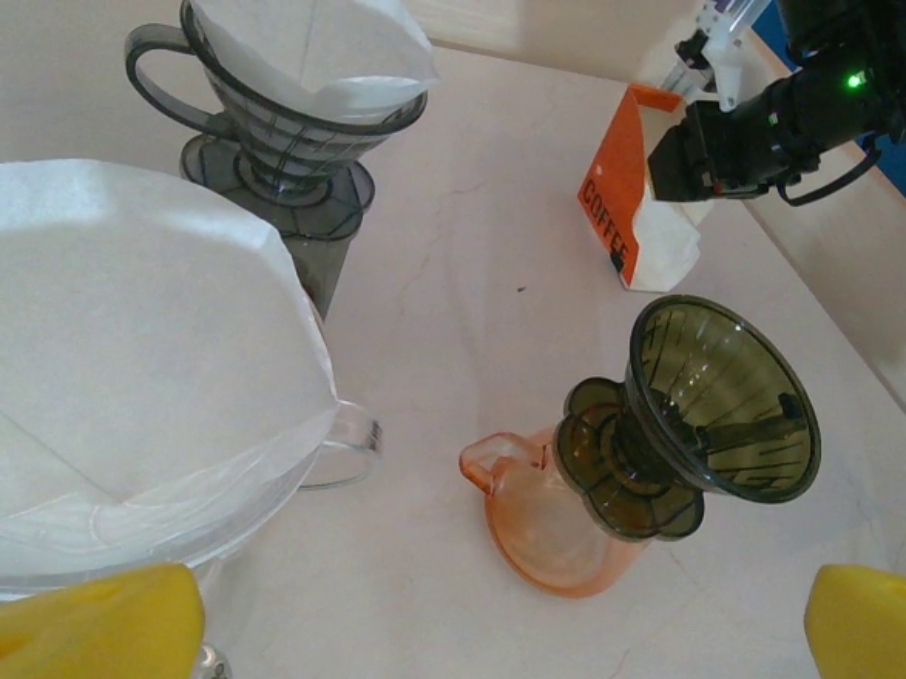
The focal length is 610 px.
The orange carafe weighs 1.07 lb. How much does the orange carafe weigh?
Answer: 1.07 lb
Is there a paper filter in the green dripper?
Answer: No, it's empty
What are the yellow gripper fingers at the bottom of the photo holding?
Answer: Nothing that can be seen
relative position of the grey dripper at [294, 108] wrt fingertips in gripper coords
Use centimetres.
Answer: Left: 8.2 cm; up: 6.2 cm; forward: 18.9 cm.
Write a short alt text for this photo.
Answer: A robot's wrist view of coffee drippers, paper filters and a coffee bag on a pale tabletop.
